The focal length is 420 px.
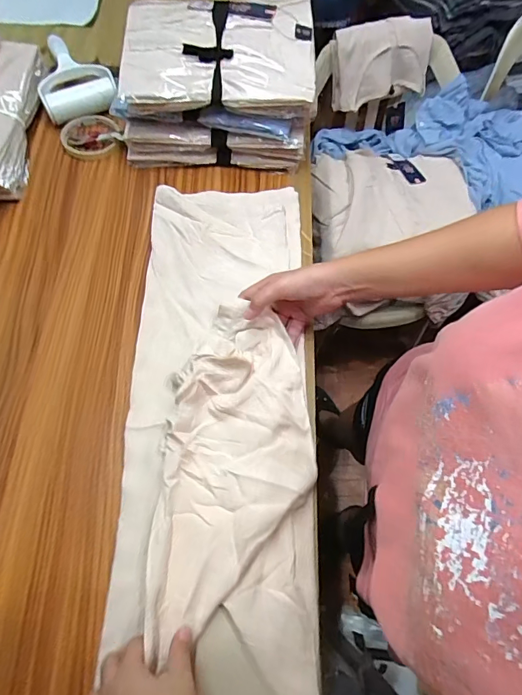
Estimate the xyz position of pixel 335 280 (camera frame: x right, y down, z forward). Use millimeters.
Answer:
(80, -71, 449)

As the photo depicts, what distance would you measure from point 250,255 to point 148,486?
1.037 ft

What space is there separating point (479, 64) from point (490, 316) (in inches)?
70.21

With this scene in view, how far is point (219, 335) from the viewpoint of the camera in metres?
0.51

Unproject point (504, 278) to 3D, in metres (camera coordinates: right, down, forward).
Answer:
(0.228, -0.064, 0.394)

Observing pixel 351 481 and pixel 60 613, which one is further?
pixel 351 481

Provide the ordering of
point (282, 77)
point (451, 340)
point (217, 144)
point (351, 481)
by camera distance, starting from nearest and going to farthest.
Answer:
point (451, 340)
point (282, 77)
point (217, 144)
point (351, 481)

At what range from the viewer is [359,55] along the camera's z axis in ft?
2.93

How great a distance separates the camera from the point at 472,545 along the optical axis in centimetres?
21.7

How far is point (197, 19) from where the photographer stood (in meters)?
0.57

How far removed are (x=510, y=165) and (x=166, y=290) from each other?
34.51 inches

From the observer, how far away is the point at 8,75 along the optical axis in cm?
61.1

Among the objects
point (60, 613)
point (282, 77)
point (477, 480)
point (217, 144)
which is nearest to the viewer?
point (477, 480)

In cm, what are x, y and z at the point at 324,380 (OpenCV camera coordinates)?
(22.0, 11.5, 144.8)

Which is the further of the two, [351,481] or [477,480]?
[351,481]

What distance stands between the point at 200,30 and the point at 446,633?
27.05 inches

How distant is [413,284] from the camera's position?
43.2 cm

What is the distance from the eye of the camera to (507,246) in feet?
1.24

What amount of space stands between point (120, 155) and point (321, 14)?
42.39 inches

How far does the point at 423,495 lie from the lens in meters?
0.26

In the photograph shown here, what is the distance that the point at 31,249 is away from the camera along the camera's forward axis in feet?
1.99

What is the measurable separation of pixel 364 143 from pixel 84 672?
3.705 ft

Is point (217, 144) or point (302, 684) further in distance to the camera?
point (217, 144)
